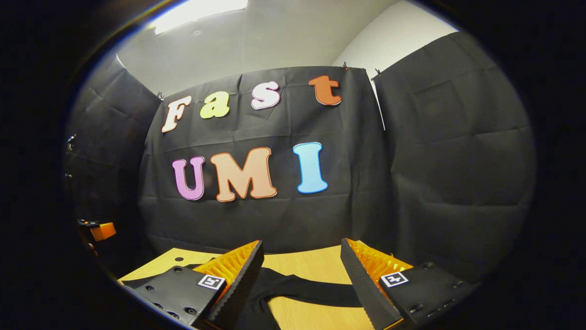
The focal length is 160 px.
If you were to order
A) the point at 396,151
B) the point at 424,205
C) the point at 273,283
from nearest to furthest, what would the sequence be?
1. the point at 273,283
2. the point at 424,205
3. the point at 396,151

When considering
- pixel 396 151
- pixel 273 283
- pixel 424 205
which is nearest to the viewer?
pixel 273 283

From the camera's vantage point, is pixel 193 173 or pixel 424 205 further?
pixel 193 173

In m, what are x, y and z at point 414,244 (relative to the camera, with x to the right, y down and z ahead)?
(0.693, 0.488, 0.621)

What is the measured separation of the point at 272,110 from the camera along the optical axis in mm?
923

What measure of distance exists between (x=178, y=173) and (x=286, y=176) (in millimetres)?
704

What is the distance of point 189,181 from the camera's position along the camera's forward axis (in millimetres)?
853

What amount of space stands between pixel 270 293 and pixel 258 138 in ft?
2.72

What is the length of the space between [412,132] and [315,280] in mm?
926

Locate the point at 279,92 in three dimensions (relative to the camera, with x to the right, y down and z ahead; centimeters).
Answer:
(-8.6, -52.3, 94.4)

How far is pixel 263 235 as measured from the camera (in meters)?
0.80

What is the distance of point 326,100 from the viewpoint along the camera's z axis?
0.94m

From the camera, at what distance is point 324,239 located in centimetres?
79.3

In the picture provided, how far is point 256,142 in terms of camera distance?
89.2 cm

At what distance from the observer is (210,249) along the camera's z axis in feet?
2.49

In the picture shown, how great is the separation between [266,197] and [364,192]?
0.55 metres

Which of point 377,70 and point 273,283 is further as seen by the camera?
point 377,70

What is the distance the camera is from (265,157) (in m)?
0.88

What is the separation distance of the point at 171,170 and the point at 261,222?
722 mm

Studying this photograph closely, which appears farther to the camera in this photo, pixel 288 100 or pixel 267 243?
pixel 288 100

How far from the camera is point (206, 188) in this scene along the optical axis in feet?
2.77

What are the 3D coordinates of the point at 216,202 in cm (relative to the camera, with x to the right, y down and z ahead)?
(-43.8, 22.9, 83.0)

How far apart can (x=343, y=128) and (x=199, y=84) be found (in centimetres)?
112.9
